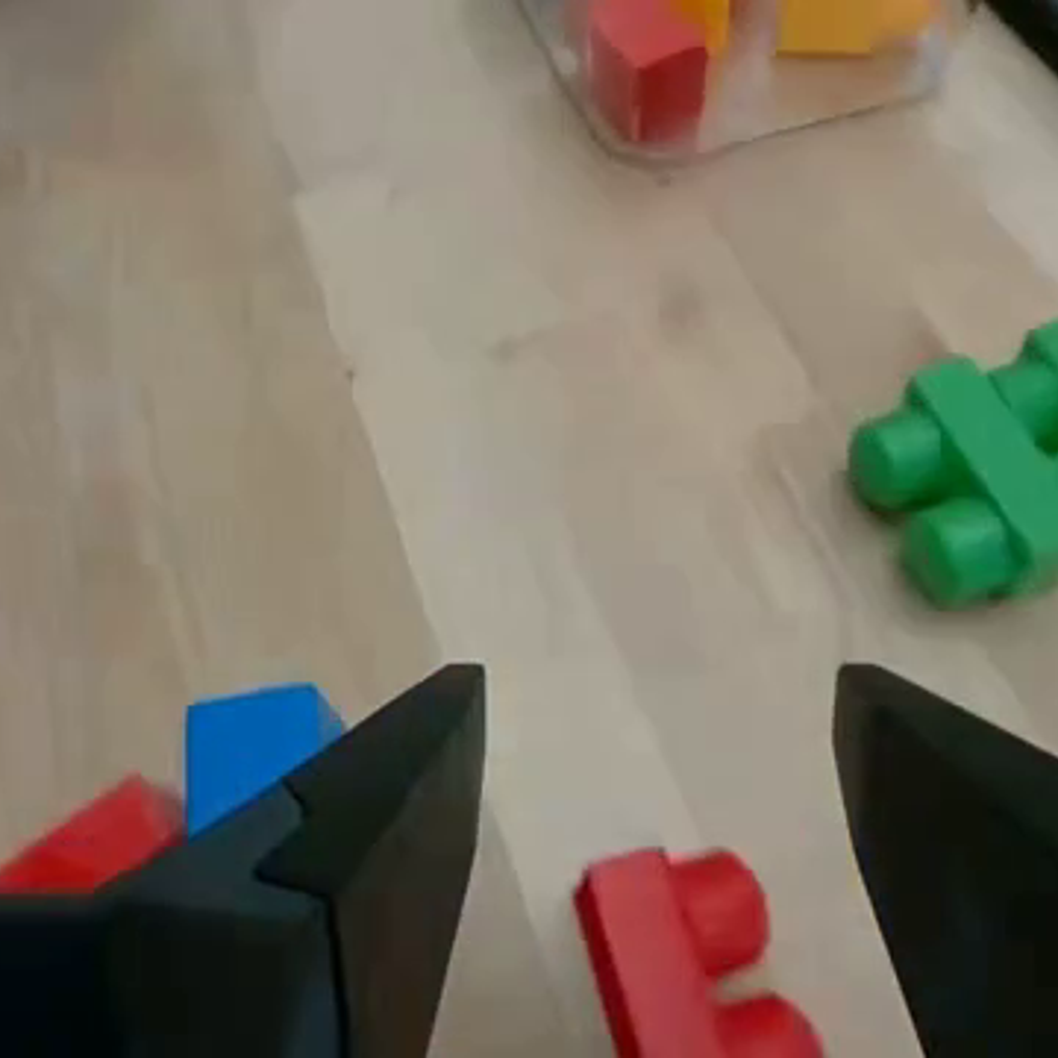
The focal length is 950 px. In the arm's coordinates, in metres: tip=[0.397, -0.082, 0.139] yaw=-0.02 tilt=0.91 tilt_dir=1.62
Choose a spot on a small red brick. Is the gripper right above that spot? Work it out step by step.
Small red brick: at (683, 941)
Spot straight below the gripper: (663, 892)
Gap right in the picture ≈ 0.004 m
Gap up in the picture ≈ -0.010 m
Picture right, in the arm's axes = (cos(yaw), sin(yaw)) = (cos(-0.02), sin(-0.02)) = (1.000, -0.020)
Picture up, in the arm's axes = (-sin(yaw), cos(yaw)) = (0.020, 1.000)
Move = gap right * picture right + gap up * picture up = 0.004 * (1.000, -0.020) + (-0.010) * (0.020, 1.000) = (0.004, -0.010) m
Target = tip + move = (0.397, -0.082) + (0.004, -0.010) = (0.401, -0.092) m
Length of the move = sqrt(0.004^2 + (-0.010)^2) = 0.011 m
Lined up (within 0.02 m)? 0.011 < 0.02, so yes
